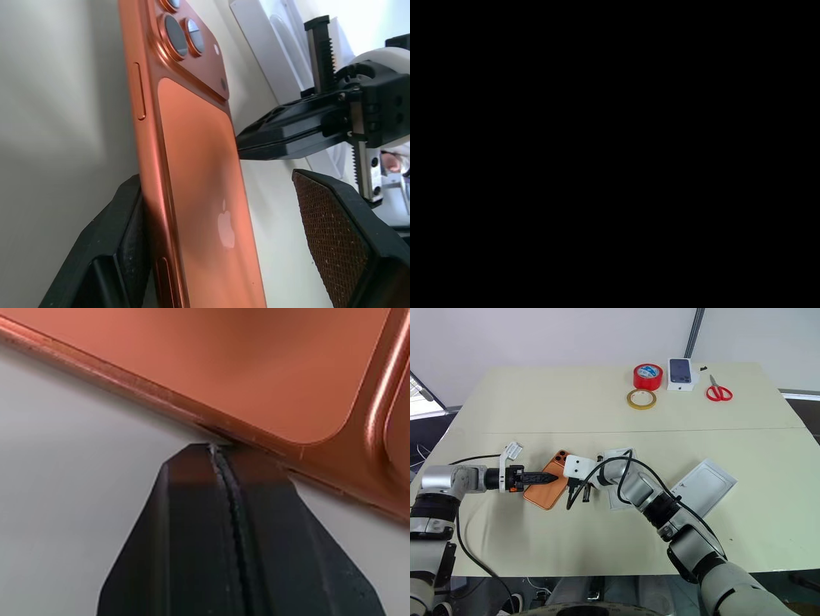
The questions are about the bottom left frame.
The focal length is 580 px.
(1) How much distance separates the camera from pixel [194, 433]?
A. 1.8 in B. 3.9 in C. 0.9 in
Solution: B. 3.9 in
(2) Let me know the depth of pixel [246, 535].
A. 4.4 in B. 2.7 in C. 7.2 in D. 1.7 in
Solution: B. 2.7 in
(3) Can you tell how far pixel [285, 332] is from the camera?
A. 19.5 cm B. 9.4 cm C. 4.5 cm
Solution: B. 9.4 cm
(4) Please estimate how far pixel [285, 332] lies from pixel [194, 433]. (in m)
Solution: 0.022 m
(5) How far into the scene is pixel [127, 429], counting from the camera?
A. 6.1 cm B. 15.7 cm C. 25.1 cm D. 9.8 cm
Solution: D. 9.8 cm
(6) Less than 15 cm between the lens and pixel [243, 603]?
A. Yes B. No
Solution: A. Yes
